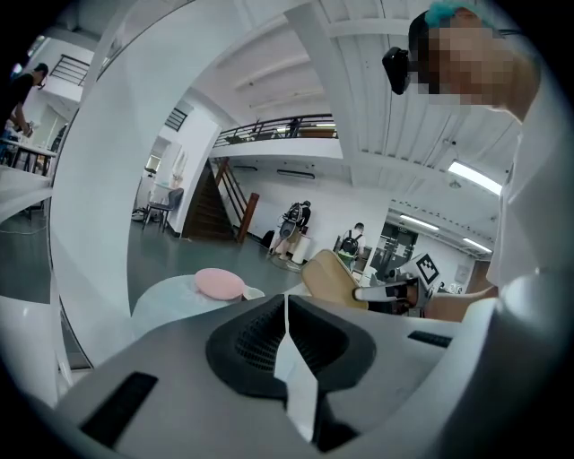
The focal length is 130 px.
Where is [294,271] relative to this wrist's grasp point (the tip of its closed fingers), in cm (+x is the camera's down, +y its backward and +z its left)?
(80.1, -256.9, -16.6)

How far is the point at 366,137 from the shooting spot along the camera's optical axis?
1.710 meters

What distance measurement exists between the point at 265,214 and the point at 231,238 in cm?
156.8

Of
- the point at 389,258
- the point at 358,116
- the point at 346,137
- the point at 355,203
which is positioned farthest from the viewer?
the point at 389,258

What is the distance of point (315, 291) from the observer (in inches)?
10.17

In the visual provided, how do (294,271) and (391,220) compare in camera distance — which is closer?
(294,271)

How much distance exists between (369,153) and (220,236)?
335.5 centimetres

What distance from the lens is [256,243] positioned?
3.696 m

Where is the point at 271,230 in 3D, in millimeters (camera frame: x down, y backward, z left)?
(48, -4052, 445)

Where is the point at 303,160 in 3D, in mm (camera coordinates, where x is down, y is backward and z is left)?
(-1600, -2955, -409)

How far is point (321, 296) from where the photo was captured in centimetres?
24.9

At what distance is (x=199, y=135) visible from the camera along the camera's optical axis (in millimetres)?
2094

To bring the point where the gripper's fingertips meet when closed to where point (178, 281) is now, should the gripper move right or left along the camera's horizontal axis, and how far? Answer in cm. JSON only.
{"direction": "left", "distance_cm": 48.7}

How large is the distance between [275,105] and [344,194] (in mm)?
5392

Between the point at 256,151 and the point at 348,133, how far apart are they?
2536 millimetres

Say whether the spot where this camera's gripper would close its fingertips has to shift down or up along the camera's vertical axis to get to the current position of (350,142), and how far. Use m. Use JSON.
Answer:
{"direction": "up", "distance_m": 1.378}

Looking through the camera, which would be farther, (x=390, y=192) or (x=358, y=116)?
(x=390, y=192)

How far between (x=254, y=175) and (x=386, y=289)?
522.8 cm

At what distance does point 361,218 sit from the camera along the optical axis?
303.2 cm

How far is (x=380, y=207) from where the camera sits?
2860 mm

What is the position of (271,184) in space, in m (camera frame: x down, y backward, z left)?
(-1.509, -4.386, 0.493)

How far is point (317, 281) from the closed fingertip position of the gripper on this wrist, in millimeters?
166

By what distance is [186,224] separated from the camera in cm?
196.4

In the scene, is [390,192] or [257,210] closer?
[390,192]

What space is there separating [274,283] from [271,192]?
3221mm

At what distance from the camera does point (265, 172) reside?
4540 millimetres

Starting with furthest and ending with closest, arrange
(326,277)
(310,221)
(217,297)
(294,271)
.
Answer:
(310,221), (294,271), (217,297), (326,277)
